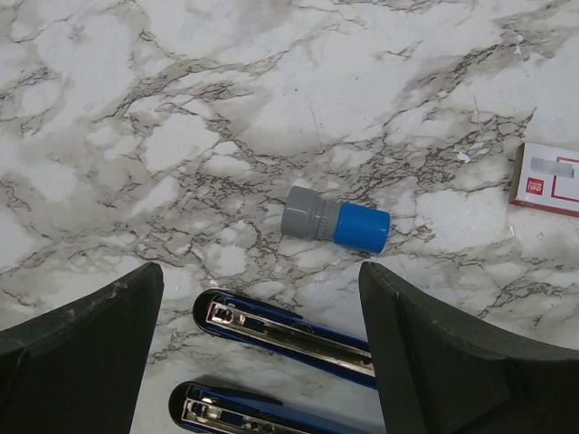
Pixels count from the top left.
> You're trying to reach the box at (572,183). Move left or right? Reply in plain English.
To line up with the box, the gripper must shift right.
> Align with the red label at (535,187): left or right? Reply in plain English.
The red label at (535,187) is positioned to the gripper's right.
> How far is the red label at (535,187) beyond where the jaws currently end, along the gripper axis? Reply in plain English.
Along the tool axis, the red label at (535,187) sits beyond the tool tip by 8.9 cm.
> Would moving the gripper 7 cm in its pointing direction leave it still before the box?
yes
